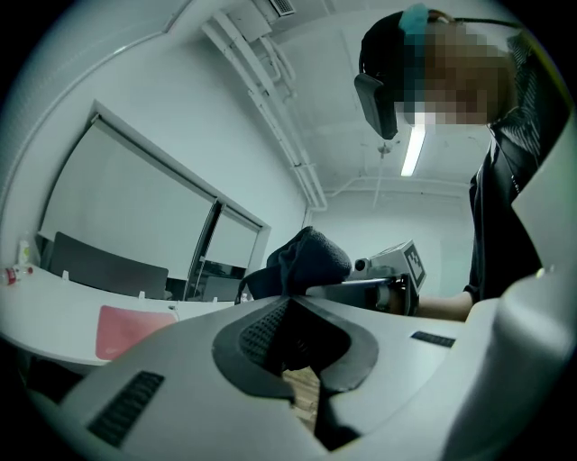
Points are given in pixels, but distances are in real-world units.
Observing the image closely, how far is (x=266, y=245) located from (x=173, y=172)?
1311mm

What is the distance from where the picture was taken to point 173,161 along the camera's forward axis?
765 millimetres

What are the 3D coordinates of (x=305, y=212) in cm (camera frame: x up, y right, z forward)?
(40.5, 37.7, 294.6)

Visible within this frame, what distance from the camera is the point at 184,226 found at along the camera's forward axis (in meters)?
0.995

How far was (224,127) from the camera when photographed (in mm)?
1052

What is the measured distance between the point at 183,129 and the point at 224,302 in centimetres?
151.2

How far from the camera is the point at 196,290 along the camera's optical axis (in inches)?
45.37

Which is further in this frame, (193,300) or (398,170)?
(398,170)

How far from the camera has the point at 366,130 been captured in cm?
164.3

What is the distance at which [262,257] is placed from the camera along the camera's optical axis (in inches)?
68.76

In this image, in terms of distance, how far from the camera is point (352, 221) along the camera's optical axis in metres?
2.662

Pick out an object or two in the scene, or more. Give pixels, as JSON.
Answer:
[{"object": "white desk", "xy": [55, 315]}, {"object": "cloth", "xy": [309, 257]}]

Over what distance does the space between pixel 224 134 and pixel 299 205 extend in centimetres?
185.5

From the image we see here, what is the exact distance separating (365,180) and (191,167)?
3055mm

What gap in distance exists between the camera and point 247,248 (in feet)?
5.748

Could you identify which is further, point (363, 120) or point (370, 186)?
point (370, 186)

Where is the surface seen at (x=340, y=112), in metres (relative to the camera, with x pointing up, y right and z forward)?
(1.697, 0.754, 1.527)

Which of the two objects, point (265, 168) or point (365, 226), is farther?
point (365, 226)
